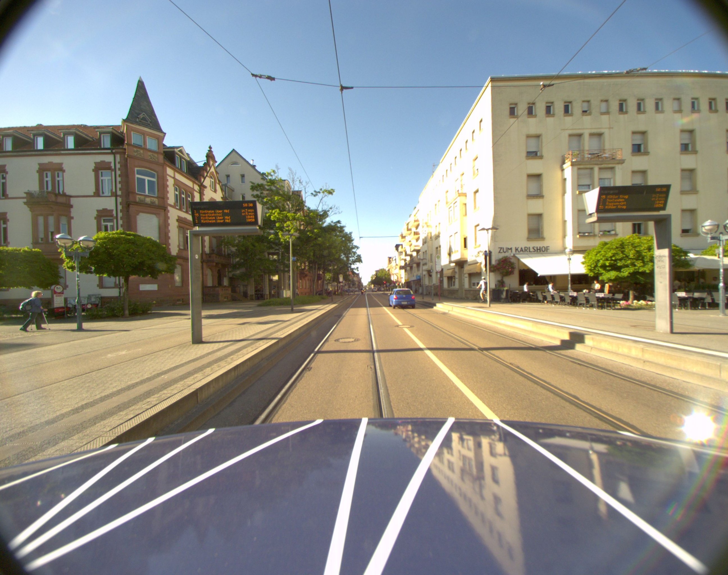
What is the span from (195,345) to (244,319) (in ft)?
23.8

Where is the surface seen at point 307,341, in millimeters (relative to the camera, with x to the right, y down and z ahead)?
(-1867, 1643, 8179)

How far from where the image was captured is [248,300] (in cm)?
3262

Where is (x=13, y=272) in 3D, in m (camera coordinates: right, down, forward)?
(-20.69, -1.06, 15.04)

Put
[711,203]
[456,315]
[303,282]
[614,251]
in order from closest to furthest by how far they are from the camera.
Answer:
[456,315], [614,251], [711,203], [303,282]

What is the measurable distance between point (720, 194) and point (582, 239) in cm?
1261

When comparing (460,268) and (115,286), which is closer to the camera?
(115,286)

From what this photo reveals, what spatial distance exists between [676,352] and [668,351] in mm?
108

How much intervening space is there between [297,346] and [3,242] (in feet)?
109

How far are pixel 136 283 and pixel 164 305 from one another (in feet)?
9.06

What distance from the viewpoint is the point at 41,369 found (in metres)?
5.41

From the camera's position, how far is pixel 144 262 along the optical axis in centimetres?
1451

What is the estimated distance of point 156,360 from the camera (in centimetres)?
552

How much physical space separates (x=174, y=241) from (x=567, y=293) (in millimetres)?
33260

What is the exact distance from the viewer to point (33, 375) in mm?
5004

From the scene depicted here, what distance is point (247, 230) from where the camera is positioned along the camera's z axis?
609cm

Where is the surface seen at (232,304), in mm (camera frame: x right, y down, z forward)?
(-13652, 1466, 26218)

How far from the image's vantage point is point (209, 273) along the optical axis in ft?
99.8

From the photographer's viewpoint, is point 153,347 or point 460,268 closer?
point 153,347

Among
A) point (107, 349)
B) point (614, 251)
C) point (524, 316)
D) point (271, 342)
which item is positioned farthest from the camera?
point (614, 251)

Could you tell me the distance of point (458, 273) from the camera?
29.5 meters

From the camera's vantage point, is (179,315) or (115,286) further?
(115,286)

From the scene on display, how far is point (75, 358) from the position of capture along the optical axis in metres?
6.30
